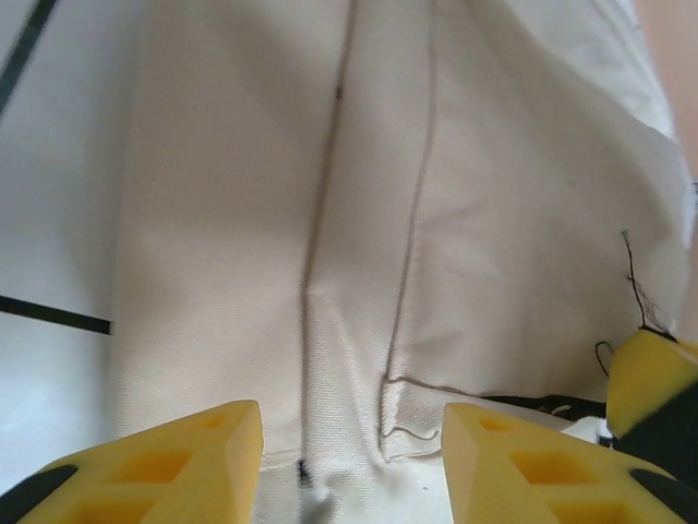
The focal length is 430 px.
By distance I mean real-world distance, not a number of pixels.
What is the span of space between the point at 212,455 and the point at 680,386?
0.412 feet

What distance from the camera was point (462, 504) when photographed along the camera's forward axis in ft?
0.26

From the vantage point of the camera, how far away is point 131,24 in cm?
12.5

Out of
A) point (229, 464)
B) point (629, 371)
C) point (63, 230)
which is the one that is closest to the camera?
point (229, 464)

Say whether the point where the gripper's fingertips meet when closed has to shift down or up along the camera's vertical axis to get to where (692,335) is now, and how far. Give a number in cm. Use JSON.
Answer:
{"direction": "down", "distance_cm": 7.8}

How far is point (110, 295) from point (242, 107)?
0.248 feet

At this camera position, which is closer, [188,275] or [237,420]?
[237,420]

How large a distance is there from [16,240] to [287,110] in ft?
0.31

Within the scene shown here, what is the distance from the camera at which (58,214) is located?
0.12m

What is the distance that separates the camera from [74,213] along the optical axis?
0.12 m

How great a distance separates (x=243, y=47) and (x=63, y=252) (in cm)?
8.9

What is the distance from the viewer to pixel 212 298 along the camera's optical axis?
0.480 ft

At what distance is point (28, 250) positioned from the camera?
0.371 ft

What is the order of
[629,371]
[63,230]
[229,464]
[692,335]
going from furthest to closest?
[692,335] > [629,371] > [63,230] > [229,464]

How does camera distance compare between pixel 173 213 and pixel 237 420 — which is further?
pixel 173 213

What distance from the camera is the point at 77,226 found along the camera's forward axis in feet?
0.40

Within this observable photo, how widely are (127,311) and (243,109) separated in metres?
0.08

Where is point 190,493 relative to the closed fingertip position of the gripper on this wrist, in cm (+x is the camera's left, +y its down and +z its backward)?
(2.3, -0.3, 3.5)

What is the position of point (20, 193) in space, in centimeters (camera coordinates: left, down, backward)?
(8.5, -1.8, -11.1)

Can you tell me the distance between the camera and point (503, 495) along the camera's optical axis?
6.1 centimetres

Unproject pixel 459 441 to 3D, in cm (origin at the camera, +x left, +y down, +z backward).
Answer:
(-2.1, 3.4, -8.2)

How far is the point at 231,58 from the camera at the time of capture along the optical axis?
14.6 cm

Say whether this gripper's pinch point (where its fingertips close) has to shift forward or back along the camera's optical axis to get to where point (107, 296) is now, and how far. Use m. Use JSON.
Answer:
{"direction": "forward", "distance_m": 0.033}

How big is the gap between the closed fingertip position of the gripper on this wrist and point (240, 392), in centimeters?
7.0

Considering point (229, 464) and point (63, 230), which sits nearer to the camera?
point (229, 464)

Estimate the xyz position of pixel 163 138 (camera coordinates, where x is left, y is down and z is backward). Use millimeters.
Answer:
(57, -39, -133)

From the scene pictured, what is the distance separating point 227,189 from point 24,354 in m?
0.07
